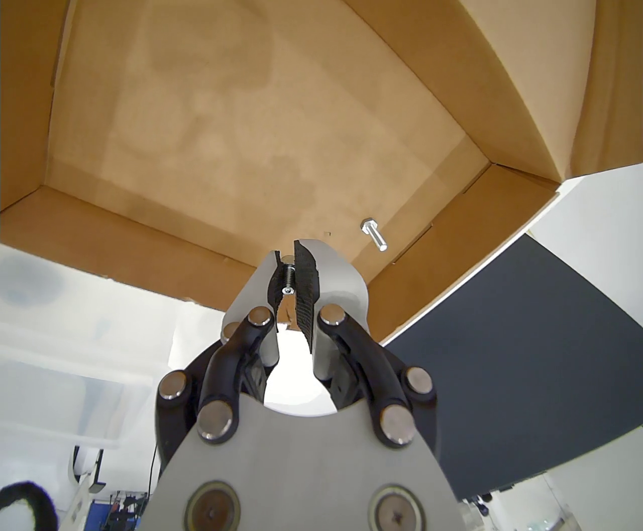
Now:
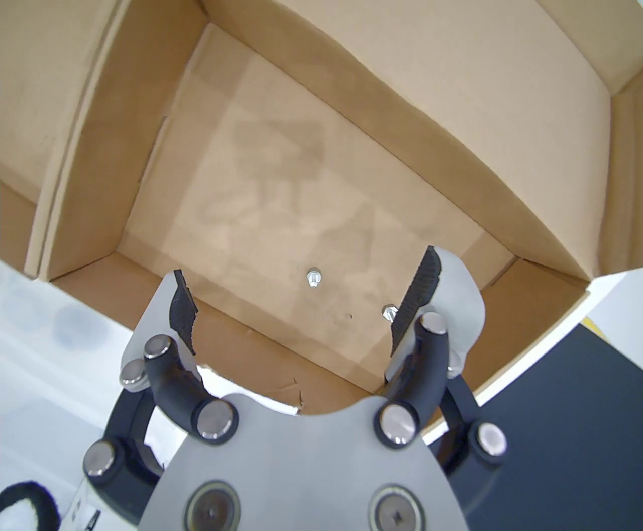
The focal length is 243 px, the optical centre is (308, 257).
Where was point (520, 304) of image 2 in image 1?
[491, 208]
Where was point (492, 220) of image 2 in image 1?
[476, 120]
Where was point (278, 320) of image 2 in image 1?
[254, 244]
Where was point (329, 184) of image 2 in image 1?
[299, 78]
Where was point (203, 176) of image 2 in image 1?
[135, 72]
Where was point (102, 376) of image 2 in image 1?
[73, 326]
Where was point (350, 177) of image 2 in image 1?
[324, 67]
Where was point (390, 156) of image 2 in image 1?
[370, 39]
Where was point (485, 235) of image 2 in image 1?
[465, 139]
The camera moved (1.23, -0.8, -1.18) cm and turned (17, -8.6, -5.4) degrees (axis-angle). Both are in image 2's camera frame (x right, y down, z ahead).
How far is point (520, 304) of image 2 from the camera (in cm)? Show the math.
Same point in image 1: (491, 208)
Lens distortion: too large to triangulate
Depth ≈ 17.9 cm
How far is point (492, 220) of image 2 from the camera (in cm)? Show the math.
Same point in image 1: (476, 120)
Lens distortion: too large to triangulate
Depth ≈ 17.0 cm
